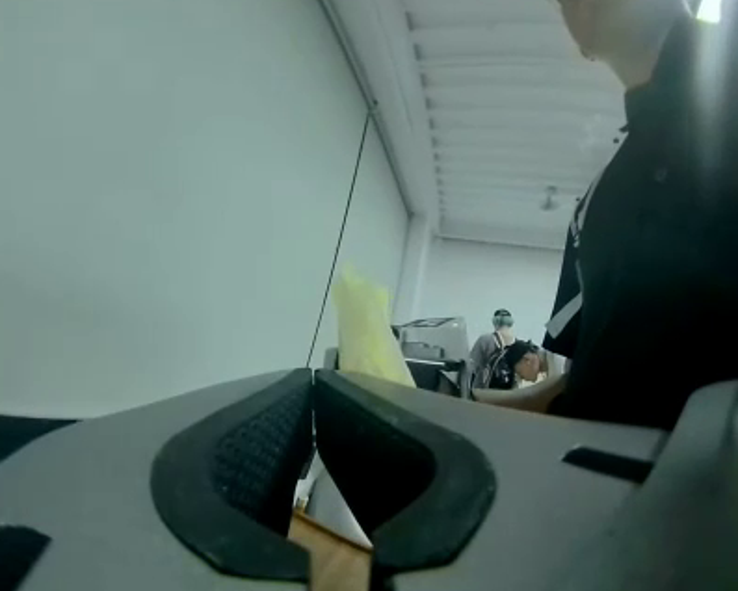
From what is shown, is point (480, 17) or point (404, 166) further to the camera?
point (404, 166)

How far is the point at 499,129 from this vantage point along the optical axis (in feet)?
6.66

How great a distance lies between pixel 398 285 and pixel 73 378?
9.582 feet

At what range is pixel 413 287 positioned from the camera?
3.16 meters

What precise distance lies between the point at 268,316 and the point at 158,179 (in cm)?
62.4

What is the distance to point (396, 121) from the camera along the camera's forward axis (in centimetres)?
180.4

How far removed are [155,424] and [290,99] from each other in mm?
1129

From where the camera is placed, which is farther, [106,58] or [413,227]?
[413,227]

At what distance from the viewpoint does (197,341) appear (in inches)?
27.23

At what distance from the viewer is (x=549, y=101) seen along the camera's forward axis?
1.62 metres

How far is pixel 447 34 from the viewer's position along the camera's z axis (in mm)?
1285

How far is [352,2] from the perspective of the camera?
3.044ft

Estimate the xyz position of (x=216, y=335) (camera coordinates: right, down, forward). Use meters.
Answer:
(-0.440, 0.133, 0.758)

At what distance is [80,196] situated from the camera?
0.32m

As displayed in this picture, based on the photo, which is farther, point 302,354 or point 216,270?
point 302,354

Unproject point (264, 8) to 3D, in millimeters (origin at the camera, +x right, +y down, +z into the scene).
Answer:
(-309, -969, 598)

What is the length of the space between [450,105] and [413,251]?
65.00 inches
